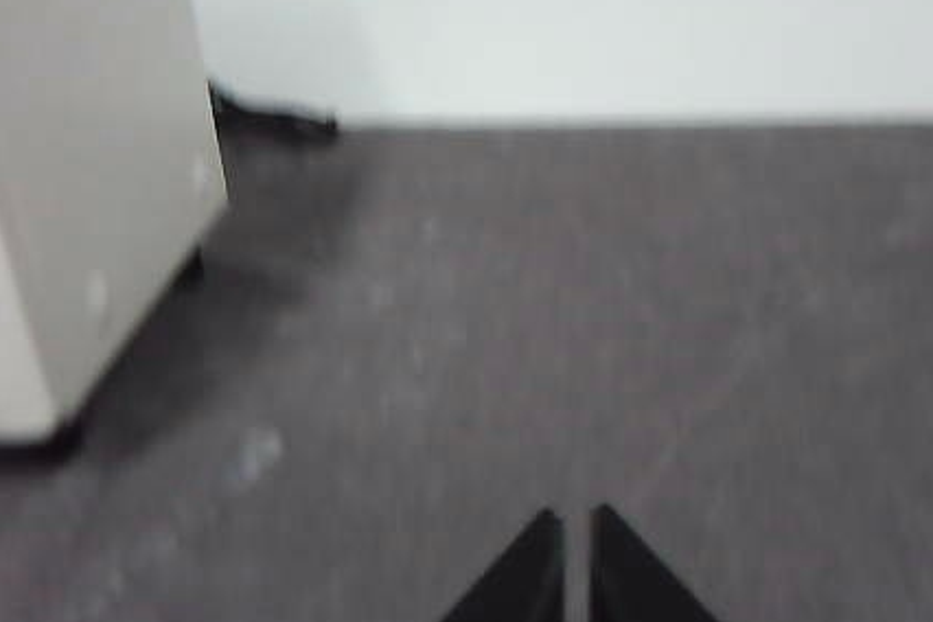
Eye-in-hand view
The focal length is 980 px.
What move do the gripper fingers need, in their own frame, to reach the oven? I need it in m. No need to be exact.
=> 0.17 m to the left, then 0.01 m up, then 0.19 m forward
